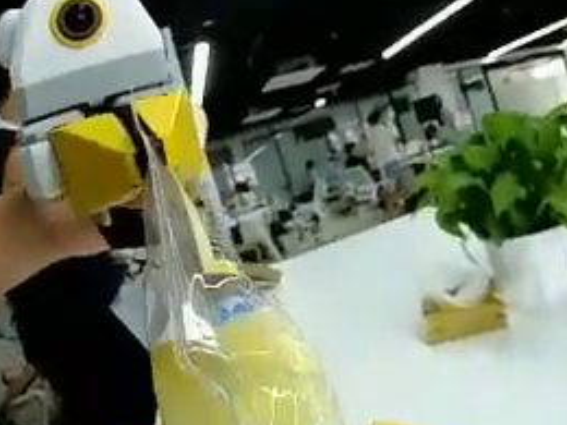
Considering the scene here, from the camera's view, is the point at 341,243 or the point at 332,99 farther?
the point at 332,99

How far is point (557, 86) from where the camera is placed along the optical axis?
4660mm

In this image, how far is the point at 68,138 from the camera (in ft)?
0.39

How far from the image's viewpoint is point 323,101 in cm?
573.9

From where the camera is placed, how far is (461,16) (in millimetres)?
5102

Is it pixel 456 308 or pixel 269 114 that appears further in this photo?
pixel 269 114

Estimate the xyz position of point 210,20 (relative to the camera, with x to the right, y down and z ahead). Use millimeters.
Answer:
(-670, -1787, 3989)

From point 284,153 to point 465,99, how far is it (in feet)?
7.74

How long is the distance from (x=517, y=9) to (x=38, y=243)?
5.96 meters

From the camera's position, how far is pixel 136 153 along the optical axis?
0.342 ft

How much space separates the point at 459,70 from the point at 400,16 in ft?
3.23

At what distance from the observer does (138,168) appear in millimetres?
103

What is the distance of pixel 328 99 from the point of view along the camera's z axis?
5730 millimetres

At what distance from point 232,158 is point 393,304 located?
4.82 meters

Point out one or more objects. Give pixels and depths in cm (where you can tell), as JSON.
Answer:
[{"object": "potted plant", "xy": [524, 203], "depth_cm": 61.1}, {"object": "small box", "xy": [459, 321], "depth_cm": 65.7}, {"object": "clear plastic bag", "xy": [232, 345]}]

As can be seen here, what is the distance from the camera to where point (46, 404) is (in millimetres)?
1569

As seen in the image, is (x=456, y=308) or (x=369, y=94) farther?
(x=369, y=94)

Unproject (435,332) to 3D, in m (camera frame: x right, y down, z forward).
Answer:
(0.236, 0.185, 0.673)
